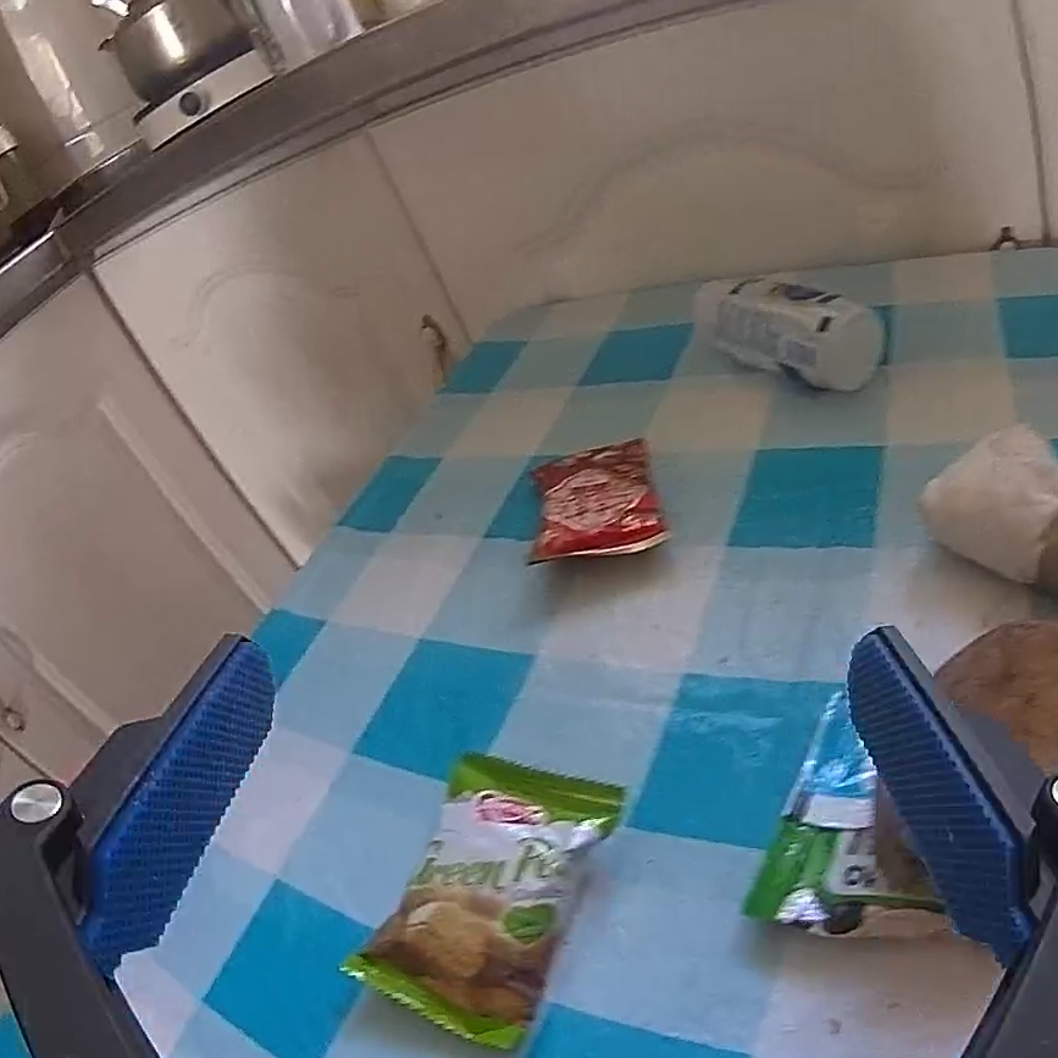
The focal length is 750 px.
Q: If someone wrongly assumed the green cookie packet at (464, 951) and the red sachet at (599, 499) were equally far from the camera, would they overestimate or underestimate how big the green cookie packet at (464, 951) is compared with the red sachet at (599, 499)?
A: overestimate
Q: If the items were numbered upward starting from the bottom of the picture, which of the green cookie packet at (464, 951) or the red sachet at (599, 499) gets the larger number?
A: the red sachet
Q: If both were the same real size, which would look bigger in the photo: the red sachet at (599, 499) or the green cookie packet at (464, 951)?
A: the green cookie packet
